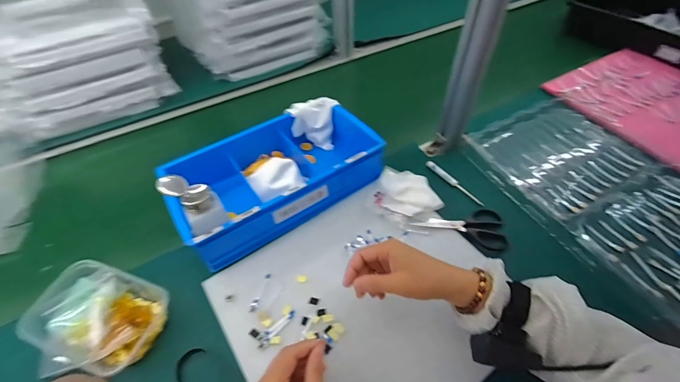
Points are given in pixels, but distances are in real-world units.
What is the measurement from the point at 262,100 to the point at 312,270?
23.04 inches

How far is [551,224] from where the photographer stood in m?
0.52

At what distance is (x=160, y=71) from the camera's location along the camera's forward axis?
762 mm

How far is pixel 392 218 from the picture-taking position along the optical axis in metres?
0.54

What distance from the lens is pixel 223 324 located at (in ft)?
1.49

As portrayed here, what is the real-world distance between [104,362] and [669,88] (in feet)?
3.76

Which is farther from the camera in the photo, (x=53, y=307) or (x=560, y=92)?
(x=560, y=92)

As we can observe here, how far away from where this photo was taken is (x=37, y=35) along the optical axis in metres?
0.66

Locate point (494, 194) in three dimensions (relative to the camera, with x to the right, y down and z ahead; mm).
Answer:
(283, 7, 587)

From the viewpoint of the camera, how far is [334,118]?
0.65m

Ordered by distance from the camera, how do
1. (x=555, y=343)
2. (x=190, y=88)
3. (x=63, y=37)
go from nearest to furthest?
(x=555, y=343) → (x=63, y=37) → (x=190, y=88)

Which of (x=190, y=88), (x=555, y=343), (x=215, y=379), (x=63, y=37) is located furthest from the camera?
(x=190, y=88)

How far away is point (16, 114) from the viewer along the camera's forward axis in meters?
0.67

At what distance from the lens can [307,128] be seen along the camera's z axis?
25.84 inches

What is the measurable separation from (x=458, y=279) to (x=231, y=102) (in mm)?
769

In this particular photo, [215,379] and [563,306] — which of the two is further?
[215,379]

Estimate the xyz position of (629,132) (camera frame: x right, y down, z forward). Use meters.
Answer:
(0.644, -0.130, 0.713)

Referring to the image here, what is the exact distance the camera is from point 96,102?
695 millimetres

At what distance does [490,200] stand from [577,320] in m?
0.28

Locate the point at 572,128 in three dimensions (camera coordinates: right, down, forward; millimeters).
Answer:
(477, -127, 656)

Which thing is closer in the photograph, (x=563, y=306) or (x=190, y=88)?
(x=563, y=306)

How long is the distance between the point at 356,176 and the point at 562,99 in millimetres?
518

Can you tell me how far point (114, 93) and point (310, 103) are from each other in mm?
456
